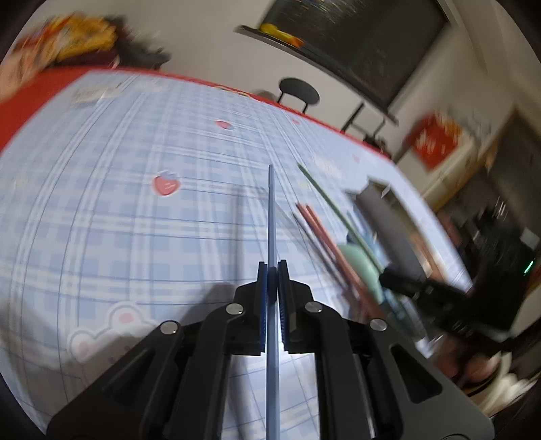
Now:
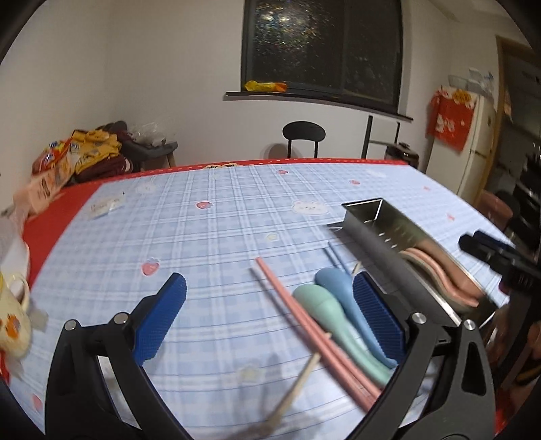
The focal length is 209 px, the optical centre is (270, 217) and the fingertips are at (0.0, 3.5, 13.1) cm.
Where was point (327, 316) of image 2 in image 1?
[372, 280]
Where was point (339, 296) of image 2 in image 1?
[376, 263]
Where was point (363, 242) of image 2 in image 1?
[378, 217]
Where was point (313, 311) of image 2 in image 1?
[363, 273]
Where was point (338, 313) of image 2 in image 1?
[377, 279]
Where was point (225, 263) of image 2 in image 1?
[266, 200]
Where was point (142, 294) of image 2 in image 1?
[158, 224]
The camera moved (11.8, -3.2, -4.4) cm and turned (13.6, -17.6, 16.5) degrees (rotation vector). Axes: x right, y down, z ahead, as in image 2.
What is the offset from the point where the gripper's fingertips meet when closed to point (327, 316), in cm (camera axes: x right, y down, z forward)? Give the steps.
Match in image 1: (372, 280)
Lens distortion: too large to triangulate
Depth by eye ~ 17.4 cm
Right of the camera ~ 5.3 cm
Down from the camera ~ 9.2 cm
Offset = (right, down, depth) - fingertips = (5.3, 9.2, 17.4) - (0.0, 3.5, 13.1) = (5.3, 5.7, 4.3) cm
Would the fingertips close on that exact spot? no
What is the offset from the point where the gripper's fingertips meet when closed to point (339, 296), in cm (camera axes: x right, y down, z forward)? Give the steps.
Match in image 1: (376, 263)
Lens distortion: noticeable, but triangulation still works here
With the camera's turn undone = (376, 263) rotated by (-13.6, 17.6, -16.5) degrees = (511, 283)
Disparity in x = 511 - 339 = 172 px
Pixels from centre = 511 - 270 = 241 px
Depth = (focal length * move right - pixels from centre * move ahead) / disparity = (209 * 11.8 - 241 * (-4.4)) / 172 = (2466.2 - (-1060.4)) / 172 = 3526.6 / 172 = 20.5 cm
Right of the camera ~ 7.4 cm
Down from the camera ~ 8.5 cm
Offset = (right, down, depth) - fingertips = (7.4, 8.5, 20.5) - (0.0, 3.5, 13.1) = (7.4, 5.0, 7.4) cm
Would the fingertips close on that exact spot? no
